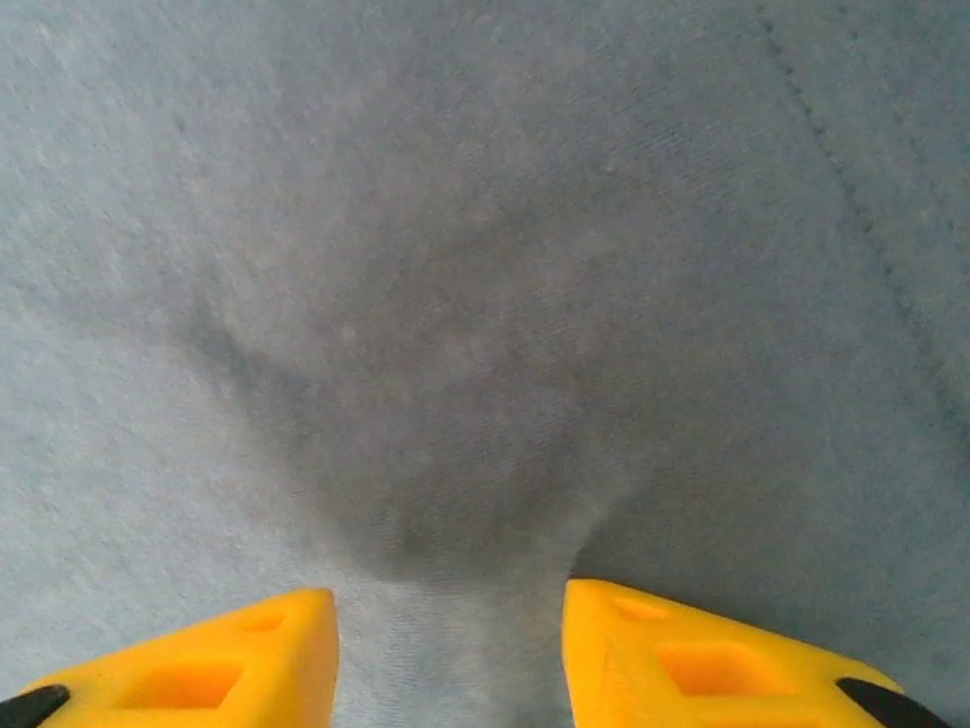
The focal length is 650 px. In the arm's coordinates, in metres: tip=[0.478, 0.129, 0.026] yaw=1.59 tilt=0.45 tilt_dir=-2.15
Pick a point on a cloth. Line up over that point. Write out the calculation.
Cloth: at (431, 295)
Where the gripper would land: (469, 585)
Gap right in the picture ≈ -0.005 m
Gap up in the picture ≈ 0.046 m
Picture right, in the arm's axes = (cos(yaw), sin(yaw)) = (cos(1.59), sin(1.59)) = (-0.019, 1.000)
Picture up, in the arm's axes = (-sin(yaw), cos(yaw)) = (-1.000, -0.019)
Move = gap right × picture right + gap up × picture up = -0.005 × (-0.019, 1.000) + 0.046 × (-1.000, -0.019) = (-0.046, -0.006) m
Goal = tip + move = (0.478, 0.129) + (-0.046, -0.006) = (0.432, 0.123) m
Distance to move = √((-0.046)² + (-0.006)²) = 0.046 m
Already lined up (within 0.02 m)? 0.046 ≥ 0.02, so no
